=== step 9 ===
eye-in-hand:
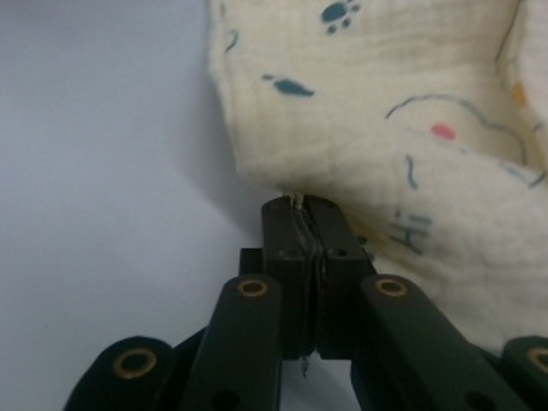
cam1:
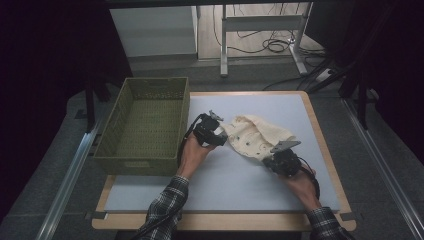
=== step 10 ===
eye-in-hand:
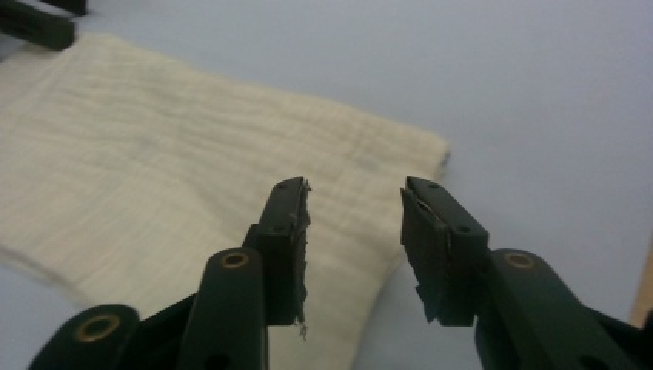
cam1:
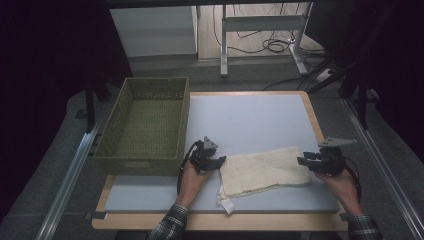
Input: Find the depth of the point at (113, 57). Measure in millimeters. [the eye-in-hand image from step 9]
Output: 147 mm.
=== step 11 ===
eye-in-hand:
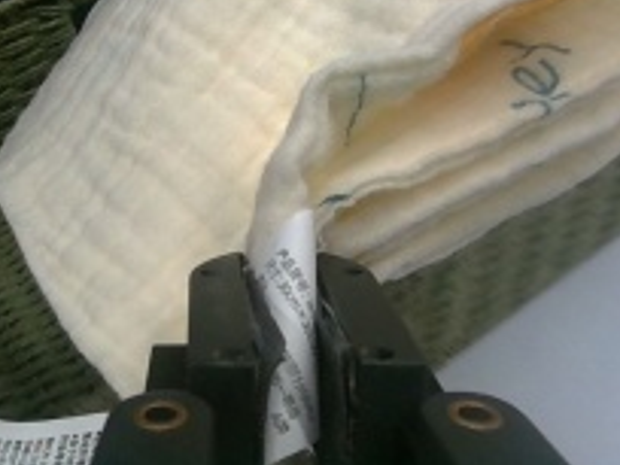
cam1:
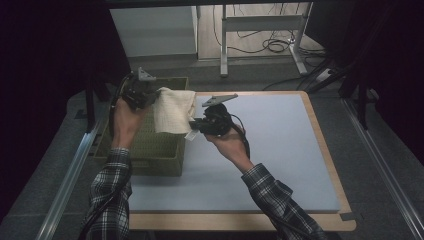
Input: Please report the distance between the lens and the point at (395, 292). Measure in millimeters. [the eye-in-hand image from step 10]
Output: 138 mm.
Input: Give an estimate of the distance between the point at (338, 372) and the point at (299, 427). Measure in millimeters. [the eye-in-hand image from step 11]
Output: 11 mm.
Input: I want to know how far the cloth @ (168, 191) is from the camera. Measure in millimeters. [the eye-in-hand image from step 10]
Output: 171 mm.
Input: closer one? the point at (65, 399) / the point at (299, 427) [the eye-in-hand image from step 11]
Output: The point at (299, 427).
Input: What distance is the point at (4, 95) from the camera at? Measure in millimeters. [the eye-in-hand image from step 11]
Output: 360 mm.
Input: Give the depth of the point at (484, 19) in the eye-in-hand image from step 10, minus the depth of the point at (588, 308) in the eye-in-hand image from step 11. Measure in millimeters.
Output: -104 mm.
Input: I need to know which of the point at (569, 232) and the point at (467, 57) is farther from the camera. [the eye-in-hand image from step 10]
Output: The point at (467, 57).
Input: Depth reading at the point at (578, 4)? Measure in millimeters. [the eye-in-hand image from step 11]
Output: 137 mm.
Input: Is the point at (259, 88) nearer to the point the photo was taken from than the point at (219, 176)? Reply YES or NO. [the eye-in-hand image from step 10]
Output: NO.
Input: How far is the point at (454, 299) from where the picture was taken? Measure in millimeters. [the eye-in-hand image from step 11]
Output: 264 mm.
